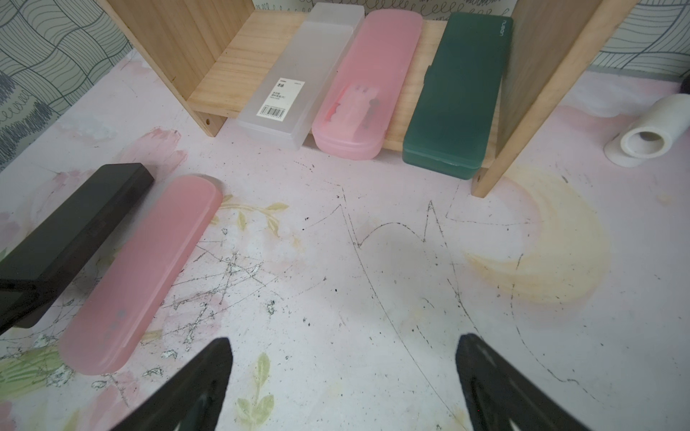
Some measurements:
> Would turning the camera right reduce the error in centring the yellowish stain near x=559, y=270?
yes
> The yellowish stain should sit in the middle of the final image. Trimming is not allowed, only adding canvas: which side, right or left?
right
